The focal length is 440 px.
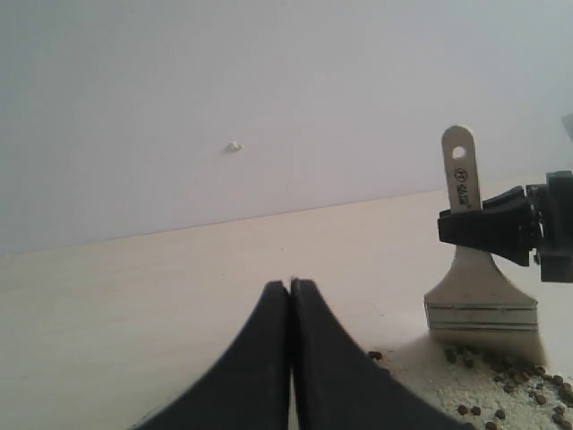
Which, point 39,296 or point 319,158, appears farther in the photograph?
point 319,158

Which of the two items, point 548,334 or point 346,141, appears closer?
point 548,334

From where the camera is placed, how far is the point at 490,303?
15.55 inches

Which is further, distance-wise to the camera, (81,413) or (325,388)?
(81,413)

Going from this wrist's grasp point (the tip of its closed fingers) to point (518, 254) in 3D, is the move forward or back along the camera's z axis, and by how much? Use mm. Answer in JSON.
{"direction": "forward", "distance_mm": 212}

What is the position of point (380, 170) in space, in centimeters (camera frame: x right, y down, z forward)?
(17.0, -4.3, 78.1)

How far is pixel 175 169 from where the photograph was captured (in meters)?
0.673

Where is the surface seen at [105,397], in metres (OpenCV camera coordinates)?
(-0.158, 0.178, 0.392)

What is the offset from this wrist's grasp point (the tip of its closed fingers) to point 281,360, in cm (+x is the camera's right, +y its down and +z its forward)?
(-0.2, -0.2, -4.0)

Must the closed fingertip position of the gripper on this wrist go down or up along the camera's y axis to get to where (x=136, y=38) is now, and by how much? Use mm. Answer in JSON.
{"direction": "up", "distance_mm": 239}

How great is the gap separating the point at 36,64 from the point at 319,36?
1.259ft

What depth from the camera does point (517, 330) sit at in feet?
1.340

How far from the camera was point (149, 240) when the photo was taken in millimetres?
677

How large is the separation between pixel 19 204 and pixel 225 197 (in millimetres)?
290

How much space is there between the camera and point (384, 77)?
28.05 inches

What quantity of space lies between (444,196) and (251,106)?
0.391 meters

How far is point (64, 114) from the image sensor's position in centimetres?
59.8

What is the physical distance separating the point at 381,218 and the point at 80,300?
456mm

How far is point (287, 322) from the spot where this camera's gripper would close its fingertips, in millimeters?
27

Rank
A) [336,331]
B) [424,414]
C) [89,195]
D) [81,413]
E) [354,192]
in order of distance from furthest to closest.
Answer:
[354,192], [89,195], [81,413], [336,331], [424,414]

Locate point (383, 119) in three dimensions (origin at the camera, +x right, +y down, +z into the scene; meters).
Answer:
(0.166, -0.127, 0.742)

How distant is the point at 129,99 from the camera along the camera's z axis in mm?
614

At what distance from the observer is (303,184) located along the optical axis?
747 mm

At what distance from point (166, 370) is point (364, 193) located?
0.481 m

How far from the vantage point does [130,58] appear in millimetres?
595

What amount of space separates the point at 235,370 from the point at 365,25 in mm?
673

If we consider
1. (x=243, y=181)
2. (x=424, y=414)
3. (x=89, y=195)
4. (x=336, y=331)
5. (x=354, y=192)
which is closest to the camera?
(x=424, y=414)
